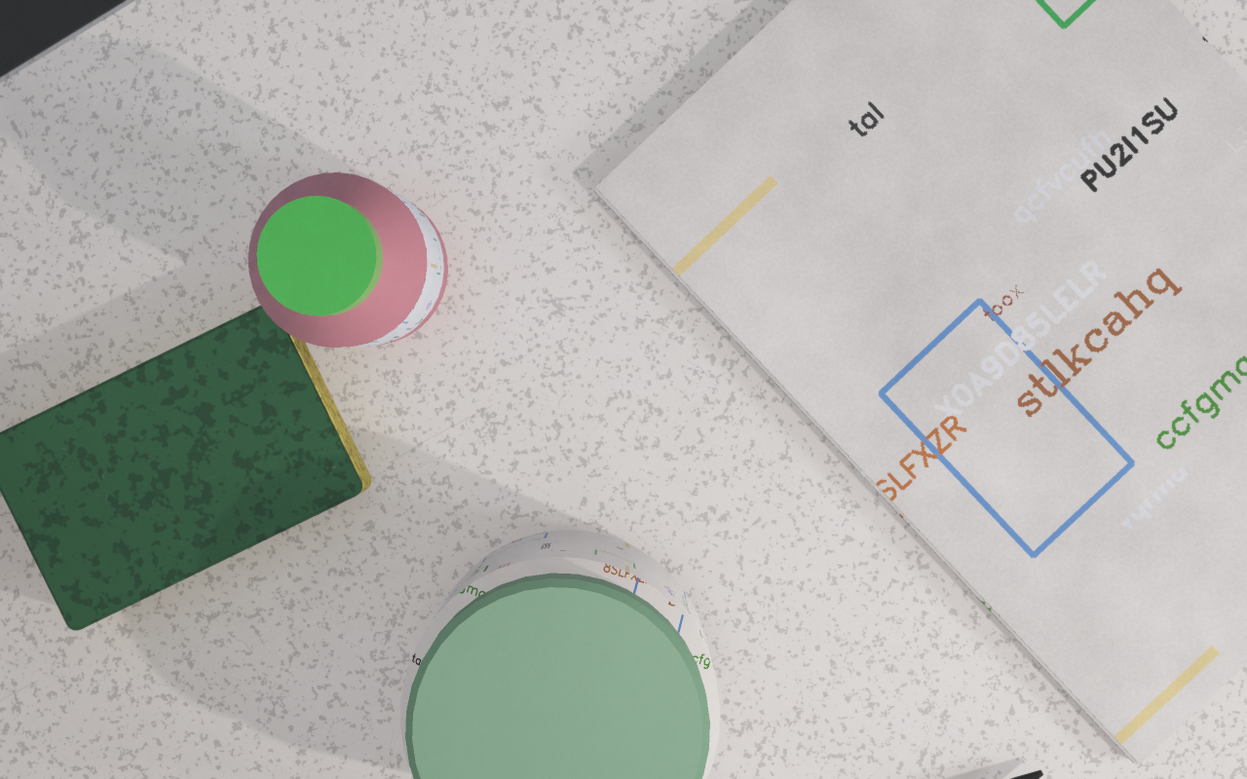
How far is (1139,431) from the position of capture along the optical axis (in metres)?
0.585

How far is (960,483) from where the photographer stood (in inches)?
23.04

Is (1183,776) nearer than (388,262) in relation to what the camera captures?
No

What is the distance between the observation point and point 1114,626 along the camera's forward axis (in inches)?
23.09

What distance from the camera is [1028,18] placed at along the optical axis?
1.906ft

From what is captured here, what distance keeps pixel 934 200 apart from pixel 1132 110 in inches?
2.54

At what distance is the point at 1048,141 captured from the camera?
22.91 inches

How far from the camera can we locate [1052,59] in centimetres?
58.1

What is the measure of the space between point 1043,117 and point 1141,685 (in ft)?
0.567

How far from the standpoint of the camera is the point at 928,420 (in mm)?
585

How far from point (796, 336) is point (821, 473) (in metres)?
0.044

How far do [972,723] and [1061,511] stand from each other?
0.071 meters

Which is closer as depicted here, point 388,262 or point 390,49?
point 388,262

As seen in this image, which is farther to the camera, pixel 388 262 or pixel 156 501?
pixel 156 501

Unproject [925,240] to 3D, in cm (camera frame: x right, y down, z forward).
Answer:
(9.0, -4.5, 58.3)

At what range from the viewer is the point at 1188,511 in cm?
58.5

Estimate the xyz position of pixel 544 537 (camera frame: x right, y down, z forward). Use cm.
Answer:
(-2.3, 4.3, 57.5)
